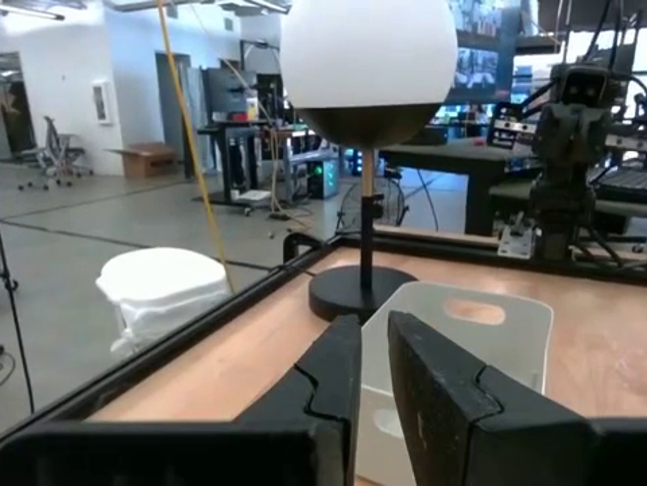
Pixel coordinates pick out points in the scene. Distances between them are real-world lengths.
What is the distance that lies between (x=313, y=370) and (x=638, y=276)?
2.391 feet

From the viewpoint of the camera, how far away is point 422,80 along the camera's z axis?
1.443 ft

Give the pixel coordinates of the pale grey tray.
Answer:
(488,324)

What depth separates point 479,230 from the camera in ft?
3.684

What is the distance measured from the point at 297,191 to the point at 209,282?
379.2 cm

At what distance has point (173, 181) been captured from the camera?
5.950m

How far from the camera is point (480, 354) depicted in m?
0.388

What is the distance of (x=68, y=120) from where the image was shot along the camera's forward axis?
600.7cm

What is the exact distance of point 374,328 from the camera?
0.367m

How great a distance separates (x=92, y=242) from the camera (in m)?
3.665

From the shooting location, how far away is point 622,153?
19.56 inches

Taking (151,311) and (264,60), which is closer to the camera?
(151,311)

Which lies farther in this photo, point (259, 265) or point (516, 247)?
point (259, 265)

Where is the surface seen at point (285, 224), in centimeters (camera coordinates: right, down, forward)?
(-35.7, -17.0, 410.6)

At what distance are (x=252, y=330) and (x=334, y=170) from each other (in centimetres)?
462.9

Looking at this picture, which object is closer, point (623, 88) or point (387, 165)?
point (623, 88)

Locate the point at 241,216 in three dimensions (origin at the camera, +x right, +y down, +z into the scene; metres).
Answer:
(-0.827, -0.267, 4.468)

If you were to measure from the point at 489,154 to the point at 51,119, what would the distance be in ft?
21.367
